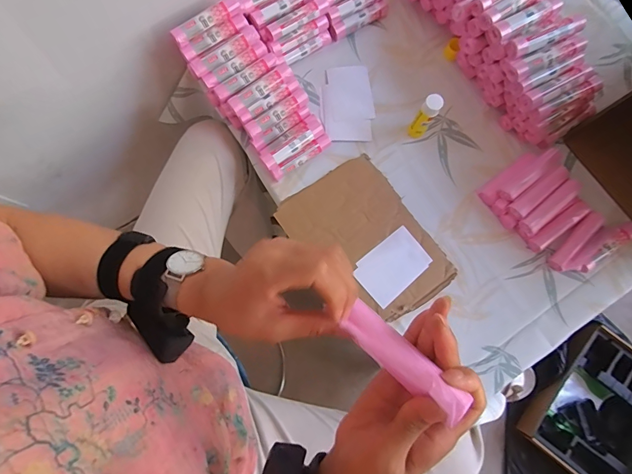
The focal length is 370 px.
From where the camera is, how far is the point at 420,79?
2.306 feet

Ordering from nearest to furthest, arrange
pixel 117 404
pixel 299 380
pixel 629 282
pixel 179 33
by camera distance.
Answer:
pixel 117 404
pixel 179 33
pixel 629 282
pixel 299 380

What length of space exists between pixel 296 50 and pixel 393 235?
14.99 inches

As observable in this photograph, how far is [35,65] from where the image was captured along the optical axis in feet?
1.769

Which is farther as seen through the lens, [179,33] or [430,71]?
[430,71]

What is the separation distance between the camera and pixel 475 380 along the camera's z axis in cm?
26.7

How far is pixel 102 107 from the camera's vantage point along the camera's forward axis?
67.9 centimetres

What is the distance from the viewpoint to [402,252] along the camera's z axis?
0.644 meters

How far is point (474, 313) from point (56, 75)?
771 mm

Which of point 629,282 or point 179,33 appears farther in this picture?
point 629,282

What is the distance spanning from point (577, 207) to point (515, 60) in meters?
0.278

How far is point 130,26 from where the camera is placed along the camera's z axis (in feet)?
1.857

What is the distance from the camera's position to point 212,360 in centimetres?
44.7

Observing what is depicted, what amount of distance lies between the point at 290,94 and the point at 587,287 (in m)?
0.612

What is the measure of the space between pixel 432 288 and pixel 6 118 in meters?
0.745

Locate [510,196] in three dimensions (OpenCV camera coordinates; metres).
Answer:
(0.330, -0.069, 0.630)

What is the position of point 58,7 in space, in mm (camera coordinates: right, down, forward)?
(-333, -298, 477)

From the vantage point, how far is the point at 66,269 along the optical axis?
335 mm

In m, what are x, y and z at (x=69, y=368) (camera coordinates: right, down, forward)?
(-0.163, 0.087, 0.249)

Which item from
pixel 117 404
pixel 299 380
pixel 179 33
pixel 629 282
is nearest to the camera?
pixel 117 404

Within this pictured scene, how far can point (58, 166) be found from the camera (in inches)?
28.84

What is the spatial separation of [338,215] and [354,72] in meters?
0.279

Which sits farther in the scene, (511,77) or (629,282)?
(629,282)
